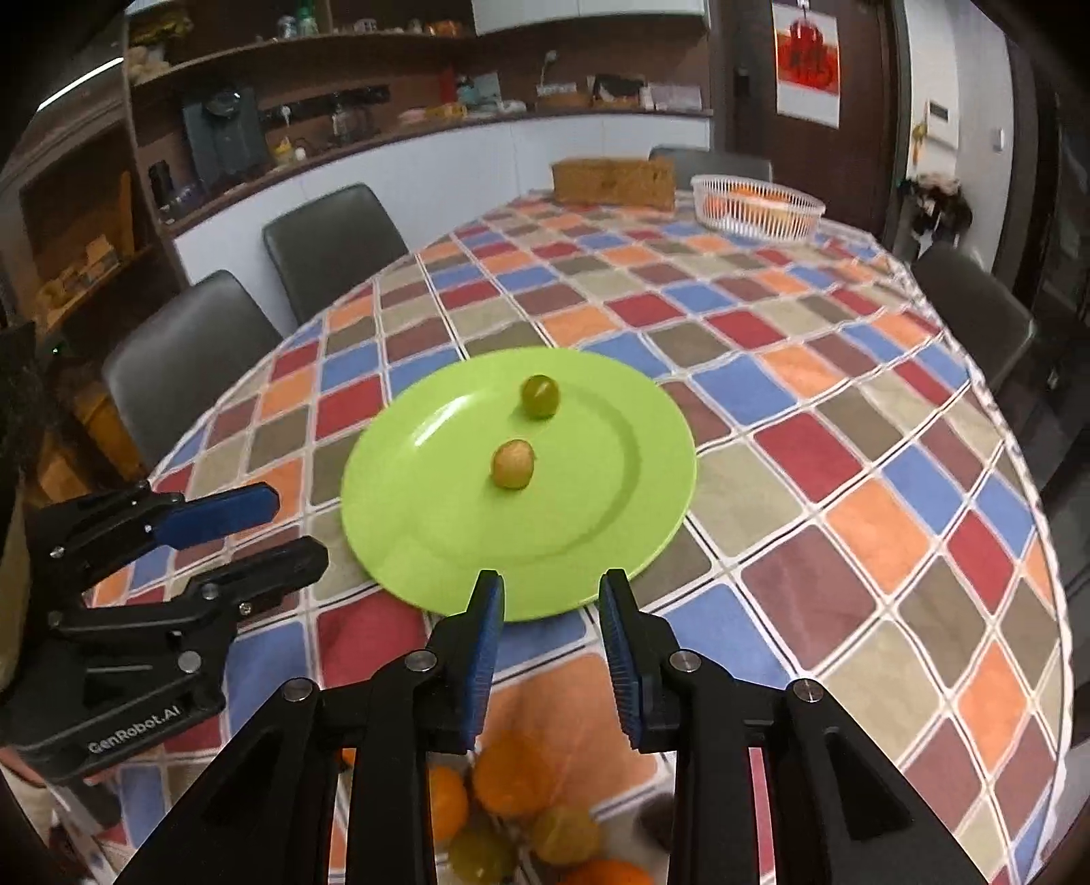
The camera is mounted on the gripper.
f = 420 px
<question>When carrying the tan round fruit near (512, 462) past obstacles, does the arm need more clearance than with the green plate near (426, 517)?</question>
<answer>no</answer>
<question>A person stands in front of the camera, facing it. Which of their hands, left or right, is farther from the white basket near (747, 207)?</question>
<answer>right</answer>
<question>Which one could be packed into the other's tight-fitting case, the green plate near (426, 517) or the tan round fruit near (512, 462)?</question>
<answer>the tan round fruit</answer>
